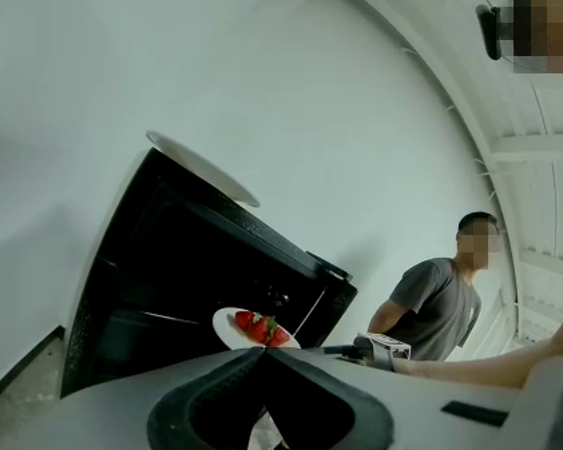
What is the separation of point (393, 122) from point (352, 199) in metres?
0.631

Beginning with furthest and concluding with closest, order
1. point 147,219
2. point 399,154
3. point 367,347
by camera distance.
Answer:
point 399,154
point 367,347
point 147,219

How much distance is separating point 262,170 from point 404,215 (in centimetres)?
96.9

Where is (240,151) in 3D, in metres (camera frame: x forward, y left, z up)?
(0.892, 0.184, 0.339)

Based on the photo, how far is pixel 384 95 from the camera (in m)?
1.149

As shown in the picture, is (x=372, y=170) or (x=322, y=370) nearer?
(x=322, y=370)

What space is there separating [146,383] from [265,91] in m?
1.115

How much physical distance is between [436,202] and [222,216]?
170.4 centimetres

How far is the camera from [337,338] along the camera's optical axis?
1.173 meters

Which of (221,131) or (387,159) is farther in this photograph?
(387,159)

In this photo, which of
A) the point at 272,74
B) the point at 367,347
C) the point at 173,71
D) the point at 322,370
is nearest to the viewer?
the point at 322,370

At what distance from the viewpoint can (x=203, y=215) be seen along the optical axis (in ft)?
0.655

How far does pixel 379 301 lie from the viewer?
1242mm

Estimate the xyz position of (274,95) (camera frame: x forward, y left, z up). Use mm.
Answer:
(924, 23, 642)

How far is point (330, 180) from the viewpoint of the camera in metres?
1.053

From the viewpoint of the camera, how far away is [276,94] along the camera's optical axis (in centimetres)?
92.6

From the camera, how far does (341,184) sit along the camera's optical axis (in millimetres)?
1077

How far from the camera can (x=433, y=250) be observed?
54.85 inches

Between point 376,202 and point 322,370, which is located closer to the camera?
point 322,370

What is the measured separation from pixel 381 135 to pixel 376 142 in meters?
0.071

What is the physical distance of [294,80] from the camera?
953 millimetres

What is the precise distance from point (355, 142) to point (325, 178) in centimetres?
29.4

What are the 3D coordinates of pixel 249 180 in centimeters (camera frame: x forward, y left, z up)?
(92.0, 14.6, 20.6)
